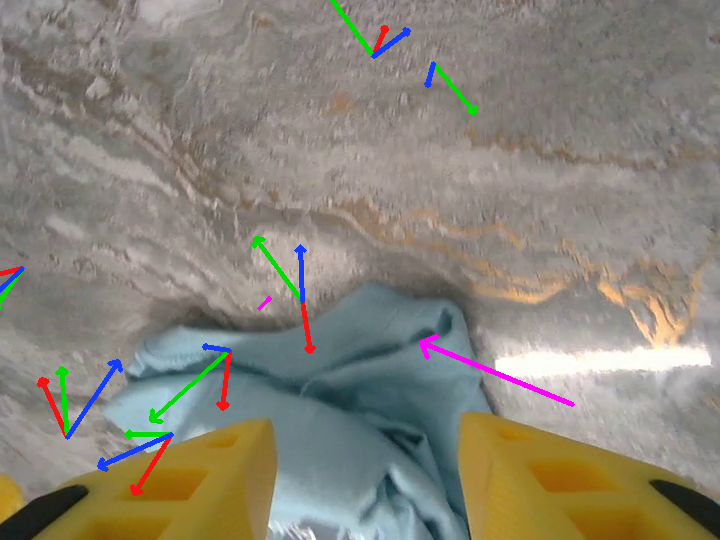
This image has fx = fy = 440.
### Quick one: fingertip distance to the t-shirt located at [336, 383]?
about 9.4 centimeters

